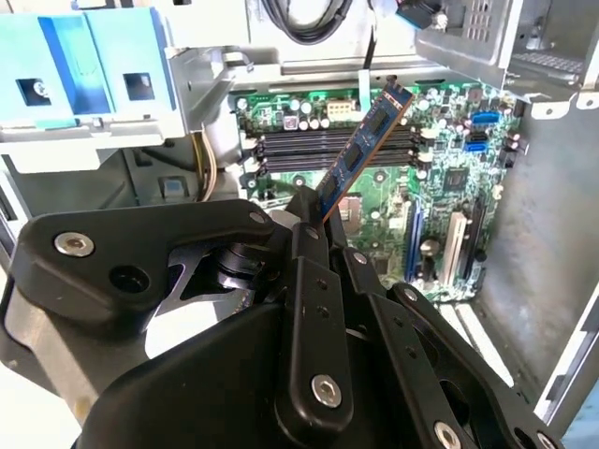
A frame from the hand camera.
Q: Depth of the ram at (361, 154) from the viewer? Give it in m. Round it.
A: Approx. 0.13 meters
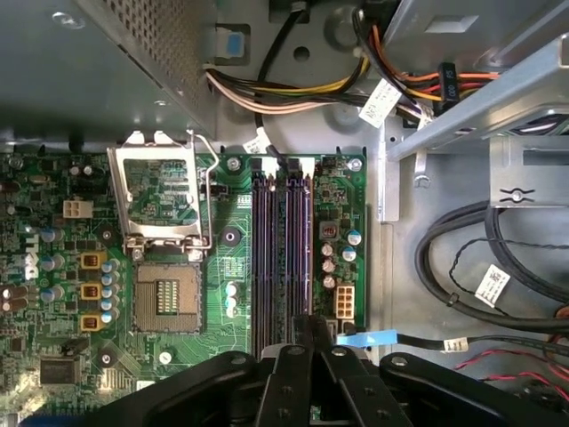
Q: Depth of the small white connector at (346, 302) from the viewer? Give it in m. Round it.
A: Approx. 0.20 meters
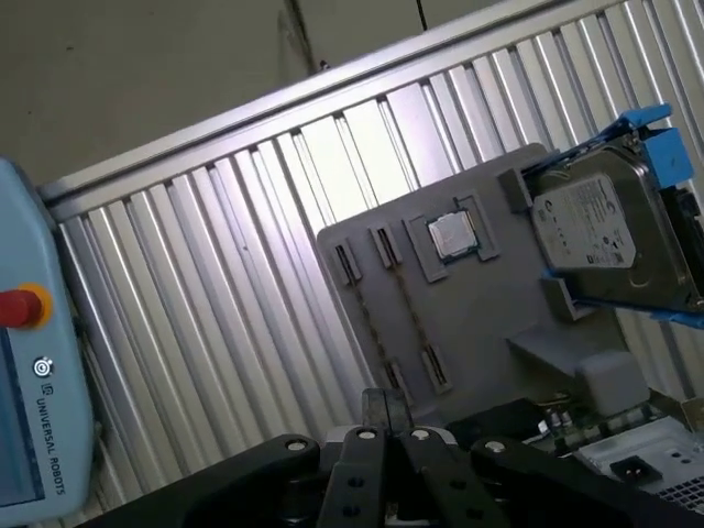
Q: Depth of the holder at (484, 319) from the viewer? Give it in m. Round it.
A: Approx. 0.36 meters
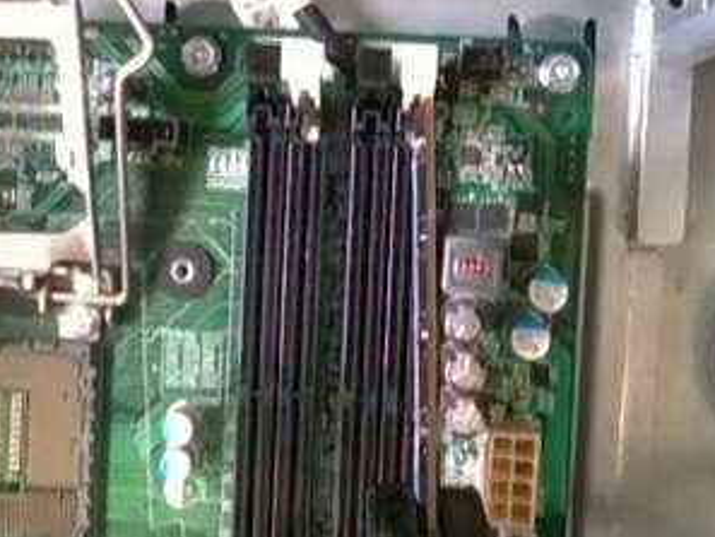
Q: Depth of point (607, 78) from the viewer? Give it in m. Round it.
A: Approx. 0.20 meters
